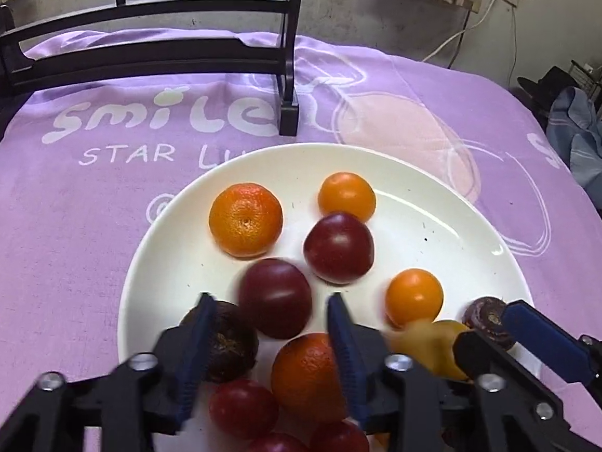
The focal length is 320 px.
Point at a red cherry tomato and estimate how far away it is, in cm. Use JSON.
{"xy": [244, 410], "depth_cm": 11.7}
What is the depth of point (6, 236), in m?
0.185
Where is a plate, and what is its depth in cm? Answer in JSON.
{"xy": [423, 224], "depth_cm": 22.4}
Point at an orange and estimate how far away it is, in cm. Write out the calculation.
Location: (244, 217)
Edges: (245, 183), (245, 258)
Size in pixels = 258 - 183 = 75 px
Actual size ≈ 4.3 cm
Distance = focal length × actual size / size in pixels = 320 × 4.3 / 75 = 18.3 cm
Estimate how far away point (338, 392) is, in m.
0.117
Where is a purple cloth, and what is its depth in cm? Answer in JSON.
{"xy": [4, 255], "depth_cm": 17.6}
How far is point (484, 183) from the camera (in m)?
0.263
